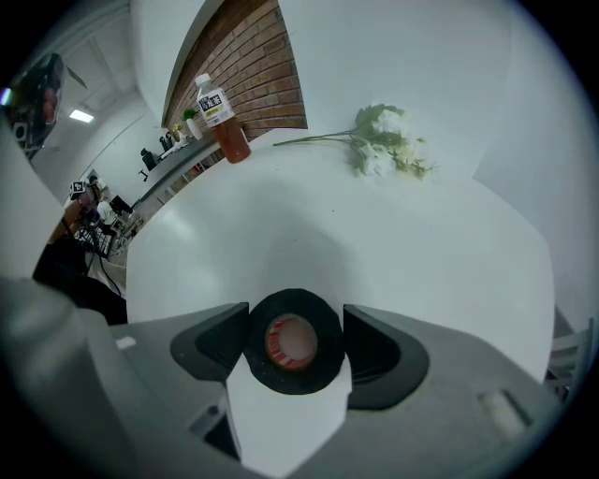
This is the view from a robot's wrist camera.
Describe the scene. A gripper holds a dark, round object with a reddish centre over a white table. A bottle of reddish-brown drink and a stem of white flowers lie towards the far side of the table. Behind it are a brick section of wall and, to the left, a room with a person and a counter.
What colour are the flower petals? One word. White
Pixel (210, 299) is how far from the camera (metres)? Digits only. 0.153
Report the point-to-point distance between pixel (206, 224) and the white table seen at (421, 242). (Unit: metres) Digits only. 0.330
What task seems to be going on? The gripper seems to be moving a dark, round object over the table, perhaps to place it near the flowers or bottle.
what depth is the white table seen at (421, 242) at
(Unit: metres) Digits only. 0.138
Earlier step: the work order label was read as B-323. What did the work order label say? The work order label said B-323.
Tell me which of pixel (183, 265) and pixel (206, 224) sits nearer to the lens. pixel (183, 265)
